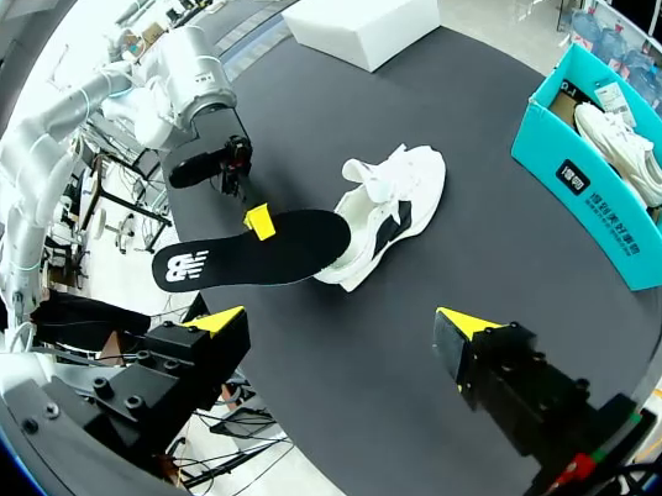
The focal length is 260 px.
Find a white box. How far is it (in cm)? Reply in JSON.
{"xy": [361, 20], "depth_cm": 46.6}
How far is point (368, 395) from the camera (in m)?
0.361
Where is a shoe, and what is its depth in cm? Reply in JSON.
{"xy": [393, 204], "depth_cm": 36.7}
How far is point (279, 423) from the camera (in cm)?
38.1
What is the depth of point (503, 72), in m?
0.470
